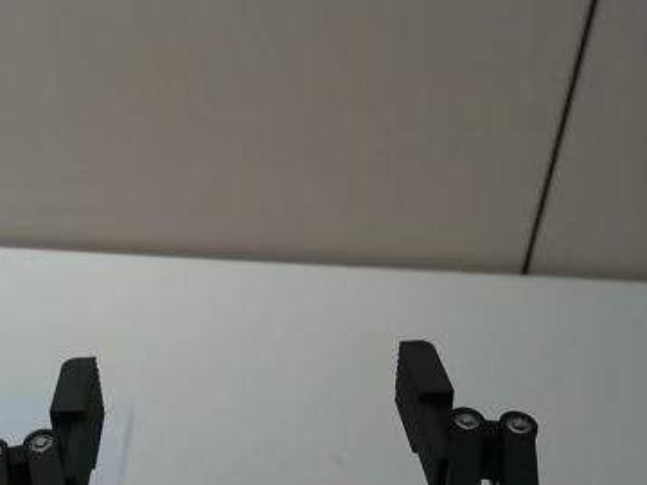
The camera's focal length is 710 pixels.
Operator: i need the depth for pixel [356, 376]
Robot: Its depth is about 38.4 centimetres.
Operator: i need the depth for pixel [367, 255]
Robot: Its depth is about 52.5 centimetres.
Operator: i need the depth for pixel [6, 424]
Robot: Its depth is about 32.5 centimetres.
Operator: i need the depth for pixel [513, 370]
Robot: Its depth is about 40.2 centimetres.
